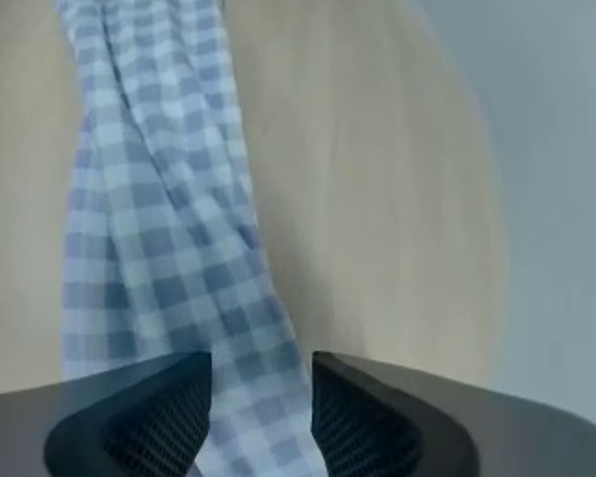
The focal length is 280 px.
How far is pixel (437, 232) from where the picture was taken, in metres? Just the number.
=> 0.209
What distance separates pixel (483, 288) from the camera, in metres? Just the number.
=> 0.228
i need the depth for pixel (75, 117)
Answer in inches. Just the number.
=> 4.3
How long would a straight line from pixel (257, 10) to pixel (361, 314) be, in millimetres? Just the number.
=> 237
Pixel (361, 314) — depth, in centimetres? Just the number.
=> 15.8
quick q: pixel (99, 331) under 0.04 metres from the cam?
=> nope
